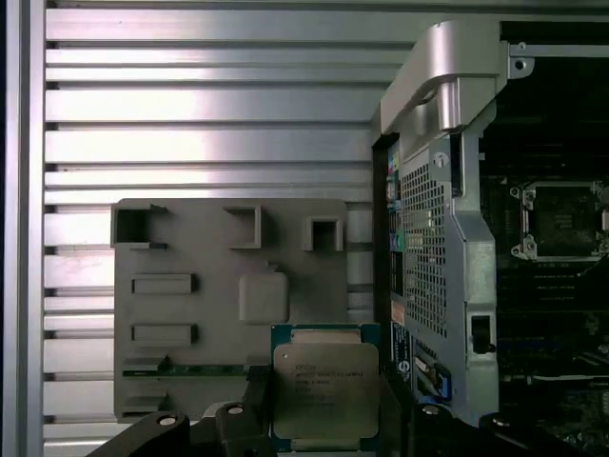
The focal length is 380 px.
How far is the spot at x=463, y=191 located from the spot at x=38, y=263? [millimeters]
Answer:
It comes to 376 millimeters.
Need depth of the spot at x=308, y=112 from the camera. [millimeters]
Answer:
Roughly 369 millimeters.
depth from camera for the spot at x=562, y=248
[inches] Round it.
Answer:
Close to 14 inches.
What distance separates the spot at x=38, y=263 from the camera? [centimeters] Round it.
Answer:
That's 36 centimeters.
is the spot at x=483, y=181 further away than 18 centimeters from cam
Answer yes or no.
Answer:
yes
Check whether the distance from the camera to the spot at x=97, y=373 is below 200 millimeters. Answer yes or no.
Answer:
no
